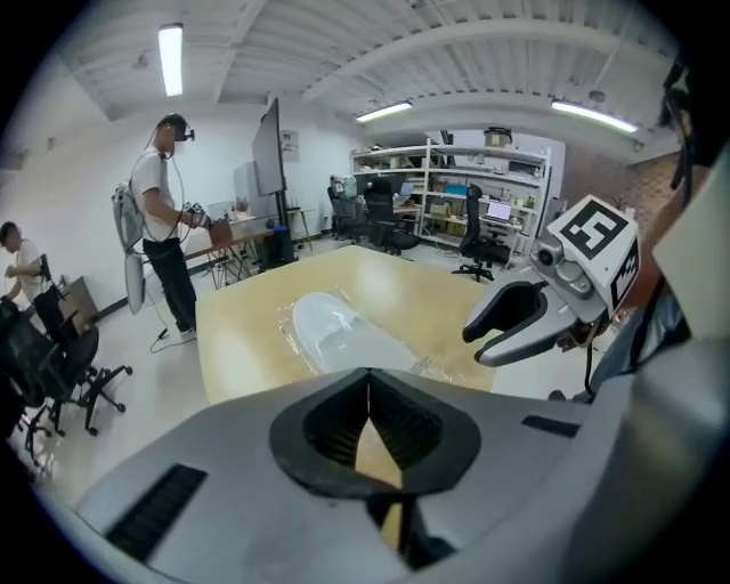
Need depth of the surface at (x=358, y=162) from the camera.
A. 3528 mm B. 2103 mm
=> A
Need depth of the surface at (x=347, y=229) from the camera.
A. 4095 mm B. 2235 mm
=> B
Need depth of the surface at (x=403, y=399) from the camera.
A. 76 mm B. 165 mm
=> A
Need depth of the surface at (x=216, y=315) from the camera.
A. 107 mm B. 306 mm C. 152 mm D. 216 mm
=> B
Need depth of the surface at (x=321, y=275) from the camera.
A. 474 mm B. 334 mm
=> A
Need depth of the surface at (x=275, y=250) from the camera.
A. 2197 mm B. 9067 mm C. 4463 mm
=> A
